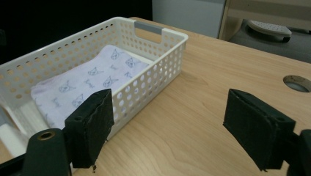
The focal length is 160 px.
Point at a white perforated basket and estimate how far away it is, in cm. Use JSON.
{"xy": [161, 58], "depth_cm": 24.3}
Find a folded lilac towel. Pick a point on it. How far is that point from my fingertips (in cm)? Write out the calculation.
Where the fingertips would meet: pixel (167, 100), depth ≈ 11.2 cm
Folded lilac towel: pixel (84, 78), depth ≈ 30.0 cm
Ahead = object depth − fingertip depth = 30.0 − 11.2 = 18.8 cm
Right of the fingertips ≈ -14.2 cm
Down from the fingertips ≈ -2.6 cm
Straight-line distance = √(ahead² + right² + down²) = √(18.8² + (-14.2)² + (-2.6)²) = 23.7 cm
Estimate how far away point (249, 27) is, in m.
1.718
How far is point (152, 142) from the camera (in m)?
0.229
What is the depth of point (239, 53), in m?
0.382
